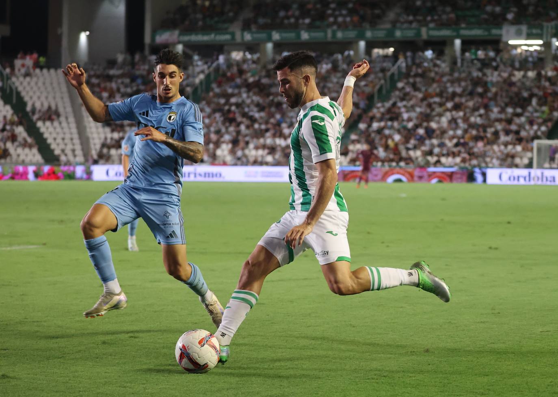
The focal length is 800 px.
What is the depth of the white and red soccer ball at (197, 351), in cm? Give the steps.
Edge pixels: (174, 351), (219, 351)
Actual size ≈ 30.6 cm
Size in the image = 219 − 174 = 45 px
Distance = focal length × actual size ÷ size in the image = 800 × 30.6 ÷ 45 = 544.0 cm
